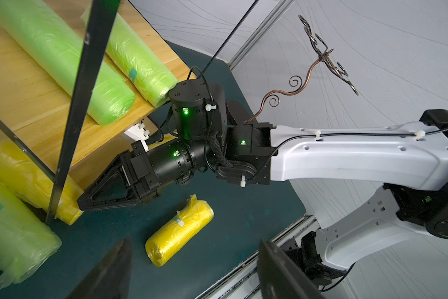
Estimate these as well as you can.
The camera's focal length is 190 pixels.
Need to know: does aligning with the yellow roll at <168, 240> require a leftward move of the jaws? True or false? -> True
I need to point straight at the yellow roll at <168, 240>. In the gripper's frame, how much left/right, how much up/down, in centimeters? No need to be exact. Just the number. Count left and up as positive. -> [+5, -20]
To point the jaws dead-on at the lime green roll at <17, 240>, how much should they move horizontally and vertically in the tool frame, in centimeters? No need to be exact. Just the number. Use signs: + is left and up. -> [+21, -11]
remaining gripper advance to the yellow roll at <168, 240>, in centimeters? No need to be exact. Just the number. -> 16
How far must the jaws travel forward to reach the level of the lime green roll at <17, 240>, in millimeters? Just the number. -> 87
